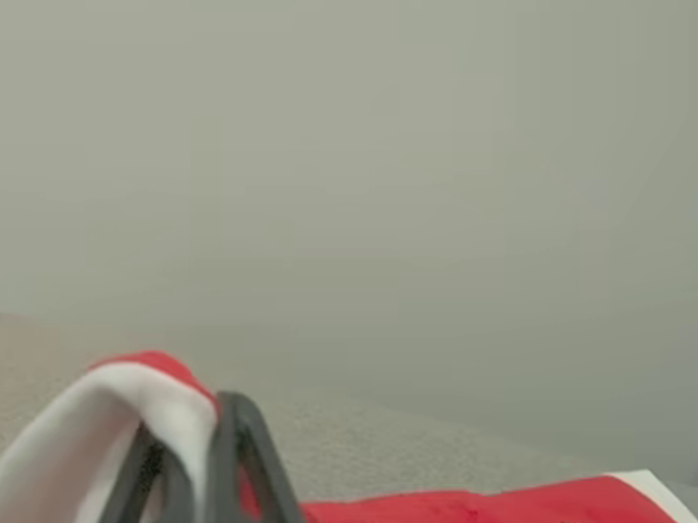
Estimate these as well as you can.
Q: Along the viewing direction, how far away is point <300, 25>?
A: 65.9 centimeters
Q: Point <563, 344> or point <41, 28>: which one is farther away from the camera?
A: point <41, 28>
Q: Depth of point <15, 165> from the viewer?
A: 87.3 centimeters
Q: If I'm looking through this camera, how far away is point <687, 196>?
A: 58.5 centimeters
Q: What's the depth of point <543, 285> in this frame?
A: 64.8 centimeters
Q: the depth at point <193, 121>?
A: 73.8 centimeters
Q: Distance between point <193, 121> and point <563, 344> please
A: 36.7 centimeters
